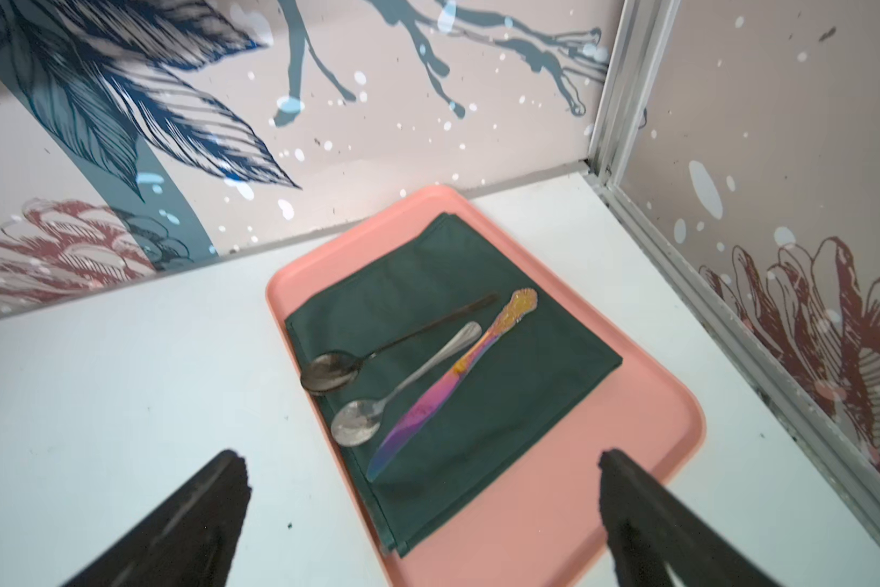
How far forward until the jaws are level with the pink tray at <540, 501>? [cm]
10.8 centimetres or so.
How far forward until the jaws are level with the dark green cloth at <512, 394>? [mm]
Estimated 175 millimetres.
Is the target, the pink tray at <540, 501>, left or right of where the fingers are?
Pretty sure it's right.
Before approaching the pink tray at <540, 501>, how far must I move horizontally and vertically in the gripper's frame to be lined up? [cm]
Move the gripper 9.3 centimetres right and 18.8 centimetres down.
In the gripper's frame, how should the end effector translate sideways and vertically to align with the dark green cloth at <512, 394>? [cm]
Move 8.2 centimetres right and 15.3 centimetres down.
